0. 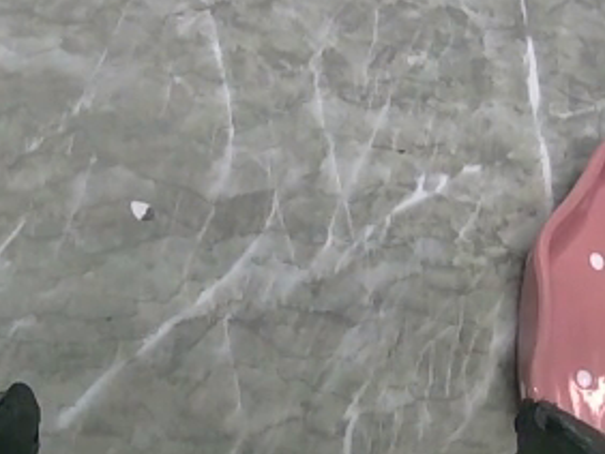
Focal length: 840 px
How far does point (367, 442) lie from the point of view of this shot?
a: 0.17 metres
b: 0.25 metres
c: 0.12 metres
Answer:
b: 0.25 metres
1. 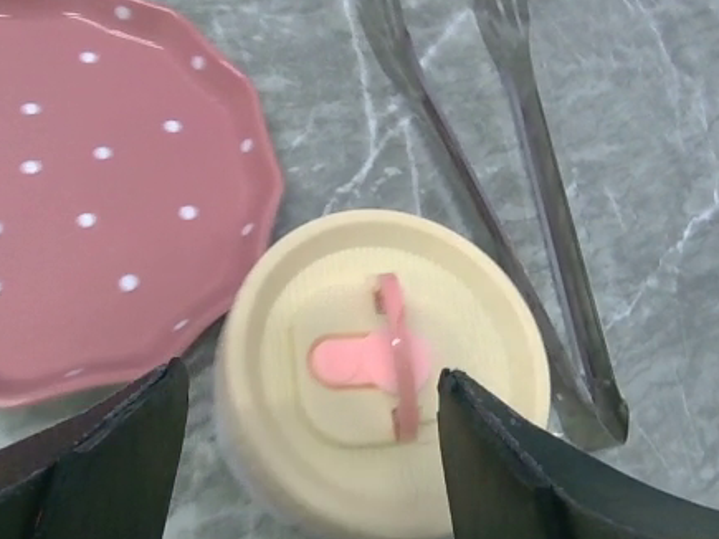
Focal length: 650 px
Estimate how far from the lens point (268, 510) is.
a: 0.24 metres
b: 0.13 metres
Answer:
a: 0.24 metres
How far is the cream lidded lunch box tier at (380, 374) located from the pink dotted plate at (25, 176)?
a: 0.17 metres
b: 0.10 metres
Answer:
a: 0.17 metres
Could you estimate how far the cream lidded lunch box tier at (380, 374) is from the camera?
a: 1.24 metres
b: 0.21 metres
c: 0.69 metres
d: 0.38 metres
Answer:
b: 0.21 metres
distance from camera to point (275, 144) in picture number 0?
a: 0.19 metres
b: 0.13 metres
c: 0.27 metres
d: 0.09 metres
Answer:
c: 0.27 metres
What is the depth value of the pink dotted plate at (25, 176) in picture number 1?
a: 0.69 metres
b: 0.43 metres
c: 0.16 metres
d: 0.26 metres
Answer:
d: 0.26 metres
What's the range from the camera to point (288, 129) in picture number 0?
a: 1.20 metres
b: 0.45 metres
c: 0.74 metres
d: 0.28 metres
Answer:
d: 0.28 metres
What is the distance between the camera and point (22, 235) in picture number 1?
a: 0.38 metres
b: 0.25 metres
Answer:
b: 0.25 metres
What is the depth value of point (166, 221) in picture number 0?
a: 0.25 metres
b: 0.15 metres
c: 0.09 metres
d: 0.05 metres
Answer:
a: 0.25 metres
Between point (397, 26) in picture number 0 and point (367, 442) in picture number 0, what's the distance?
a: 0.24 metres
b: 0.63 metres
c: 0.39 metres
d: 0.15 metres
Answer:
d: 0.15 metres
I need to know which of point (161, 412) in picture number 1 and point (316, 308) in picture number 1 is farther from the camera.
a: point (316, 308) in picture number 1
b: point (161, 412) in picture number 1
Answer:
a: point (316, 308) in picture number 1
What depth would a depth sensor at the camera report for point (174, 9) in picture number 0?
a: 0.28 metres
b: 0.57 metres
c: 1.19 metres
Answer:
a: 0.28 metres
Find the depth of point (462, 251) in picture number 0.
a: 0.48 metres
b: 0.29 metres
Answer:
b: 0.29 metres
